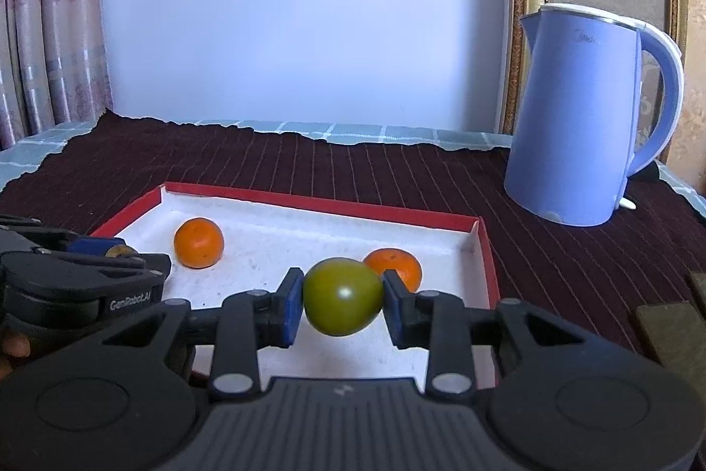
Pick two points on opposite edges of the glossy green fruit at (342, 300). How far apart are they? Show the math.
Physical size ≈ 2.9 cm
Edge pixels: (342, 257), (342, 335)
Size in the image = 335 − 257 = 78 px
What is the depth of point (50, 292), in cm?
9.5
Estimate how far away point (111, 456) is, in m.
0.034
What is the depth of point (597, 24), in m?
0.281
